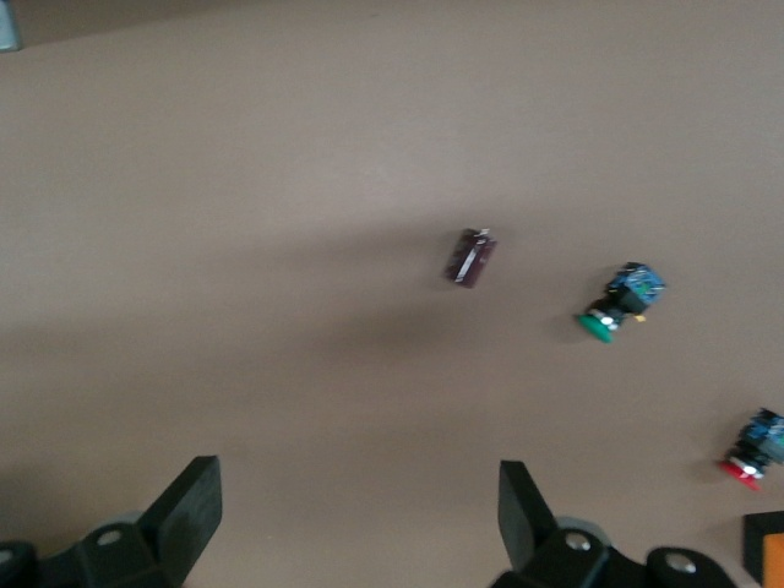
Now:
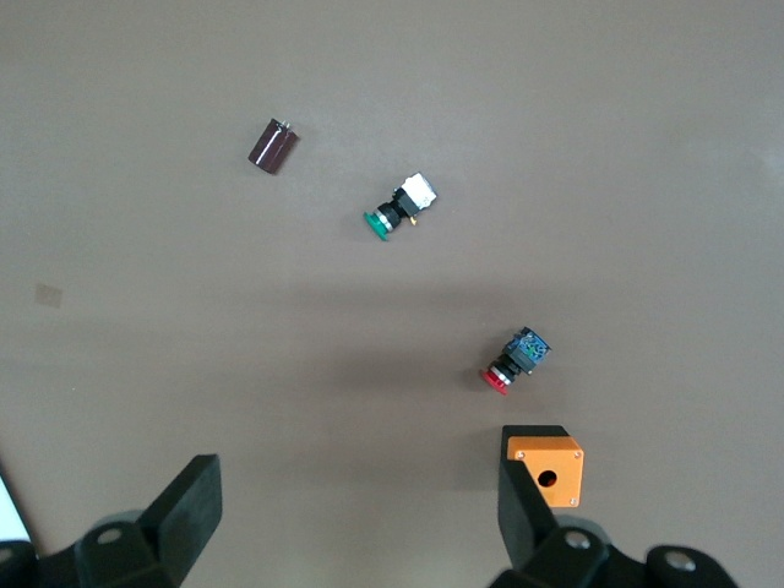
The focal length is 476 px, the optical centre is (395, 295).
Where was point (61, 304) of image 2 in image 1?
[250, 453]
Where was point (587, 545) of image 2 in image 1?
on the gripper
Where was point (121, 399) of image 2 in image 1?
[323, 541]
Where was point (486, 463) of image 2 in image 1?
[728, 557]
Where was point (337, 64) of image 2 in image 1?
[530, 155]
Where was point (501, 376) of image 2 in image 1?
[748, 469]
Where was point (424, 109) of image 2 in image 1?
[633, 190]
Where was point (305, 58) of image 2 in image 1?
[494, 154]
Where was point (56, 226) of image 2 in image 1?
[237, 374]
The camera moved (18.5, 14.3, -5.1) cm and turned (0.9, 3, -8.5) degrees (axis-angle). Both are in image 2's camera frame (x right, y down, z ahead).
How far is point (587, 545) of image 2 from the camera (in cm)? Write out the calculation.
Match in image 1: it moves with the camera, so can't triangulate
Depth by eye ≈ 10.1 cm
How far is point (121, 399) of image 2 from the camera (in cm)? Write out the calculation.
Match in image 1: (323, 541)
Lens distortion: small
Corrected for the turn = (323, 541) rotated by (-0.9, -3, 8.5) degrees = (260, 538)
Shift in x = 260 - 121 = 139 px
Pixels from centre = 260 - 395 = -135 px
Depth = (focal length · move right - pixels from centre · move ahead) / shift = (476 · 18.5 - (-135) · (-5.1)) / 139 = (8806 - 688.5) / 139 = 8117.5 / 139 = 58.4 cm
